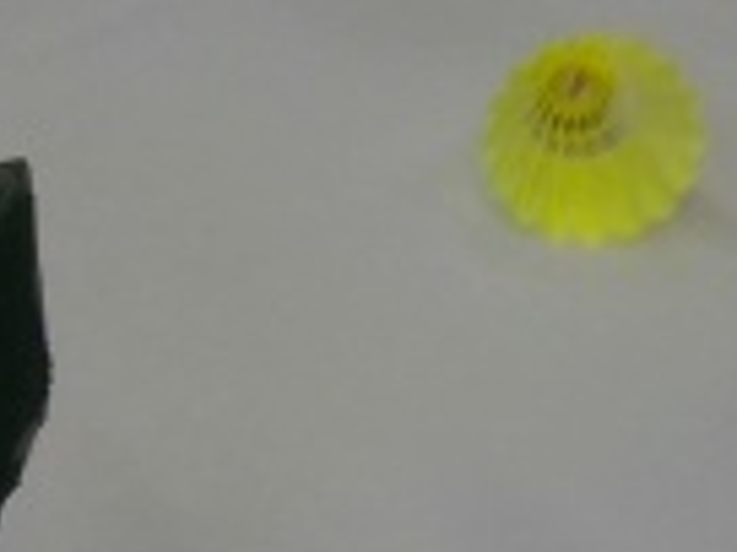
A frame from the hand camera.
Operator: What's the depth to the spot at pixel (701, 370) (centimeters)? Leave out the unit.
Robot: 31.3
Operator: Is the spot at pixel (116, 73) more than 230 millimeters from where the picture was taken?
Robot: Yes
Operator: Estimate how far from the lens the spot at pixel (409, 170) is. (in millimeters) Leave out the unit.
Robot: 368
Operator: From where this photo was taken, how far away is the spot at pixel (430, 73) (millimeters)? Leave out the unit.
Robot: 410
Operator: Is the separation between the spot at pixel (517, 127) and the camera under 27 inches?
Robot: Yes
